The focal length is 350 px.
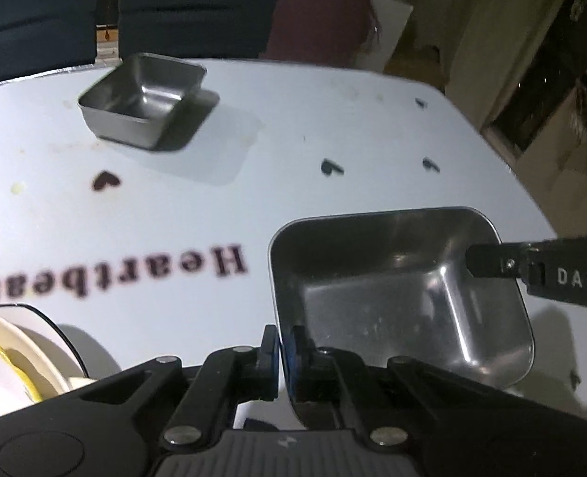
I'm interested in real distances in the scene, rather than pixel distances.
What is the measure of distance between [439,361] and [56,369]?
0.202 meters

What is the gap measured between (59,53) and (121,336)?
779 millimetres

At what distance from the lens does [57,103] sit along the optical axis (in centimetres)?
33.1

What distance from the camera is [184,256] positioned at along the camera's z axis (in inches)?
10.06

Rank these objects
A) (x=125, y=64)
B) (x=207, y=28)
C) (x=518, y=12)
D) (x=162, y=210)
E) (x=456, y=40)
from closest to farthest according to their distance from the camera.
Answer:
(x=162, y=210), (x=125, y=64), (x=207, y=28), (x=518, y=12), (x=456, y=40)

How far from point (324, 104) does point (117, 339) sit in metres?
0.388

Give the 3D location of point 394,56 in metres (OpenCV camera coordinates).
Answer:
(0.779, -1.395, 2.356)

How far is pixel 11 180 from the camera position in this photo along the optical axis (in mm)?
248

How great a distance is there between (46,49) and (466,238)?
89.9 cm

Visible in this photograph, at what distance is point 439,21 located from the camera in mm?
2172

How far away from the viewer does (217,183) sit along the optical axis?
0.312 m

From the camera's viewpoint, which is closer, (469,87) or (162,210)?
(162,210)

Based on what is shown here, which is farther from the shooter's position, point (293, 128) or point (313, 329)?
point (293, 128)

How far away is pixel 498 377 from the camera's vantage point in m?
0.156

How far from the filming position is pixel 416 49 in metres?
2.406

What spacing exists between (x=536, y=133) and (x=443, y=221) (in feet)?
8.667

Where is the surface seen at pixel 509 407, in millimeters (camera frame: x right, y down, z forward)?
(49, 37, 61)

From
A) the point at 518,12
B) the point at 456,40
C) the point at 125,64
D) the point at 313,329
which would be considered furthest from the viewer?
the point at 456,40

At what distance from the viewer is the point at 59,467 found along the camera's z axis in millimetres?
40

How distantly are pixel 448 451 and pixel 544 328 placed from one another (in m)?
0.374

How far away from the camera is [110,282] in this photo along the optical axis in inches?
8.85

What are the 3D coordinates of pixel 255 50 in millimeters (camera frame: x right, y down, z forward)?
(-97, -495, 826)
